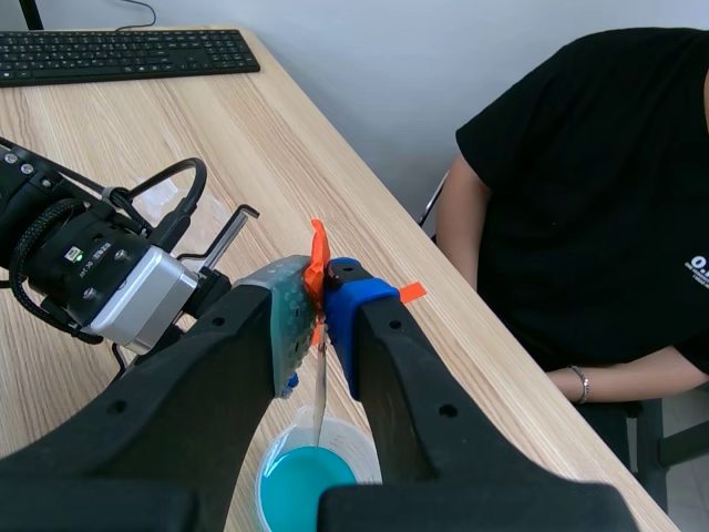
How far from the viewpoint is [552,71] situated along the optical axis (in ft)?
1.999

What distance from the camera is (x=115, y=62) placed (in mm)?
653

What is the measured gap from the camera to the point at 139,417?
0.062m

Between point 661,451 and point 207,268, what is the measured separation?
1380 mm

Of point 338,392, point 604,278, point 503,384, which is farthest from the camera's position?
point 604,278

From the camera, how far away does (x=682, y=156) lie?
0.532 metres

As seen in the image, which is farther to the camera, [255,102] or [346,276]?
[255,102]

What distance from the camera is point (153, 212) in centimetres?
49.2

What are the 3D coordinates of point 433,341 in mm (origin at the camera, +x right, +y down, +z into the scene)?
(83, 90, 497)

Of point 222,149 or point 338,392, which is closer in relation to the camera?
point 338,392

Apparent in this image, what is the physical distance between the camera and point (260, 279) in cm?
10.8

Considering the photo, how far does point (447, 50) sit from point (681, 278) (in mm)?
552

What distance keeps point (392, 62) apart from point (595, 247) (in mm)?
514

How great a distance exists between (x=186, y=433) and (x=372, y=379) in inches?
1.49

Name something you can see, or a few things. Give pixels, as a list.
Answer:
- beaker (357,439)

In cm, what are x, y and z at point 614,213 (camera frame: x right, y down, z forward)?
(34.3, -6.8, 58.4)

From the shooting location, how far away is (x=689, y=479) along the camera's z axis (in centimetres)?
128.6

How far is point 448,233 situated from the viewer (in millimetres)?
739
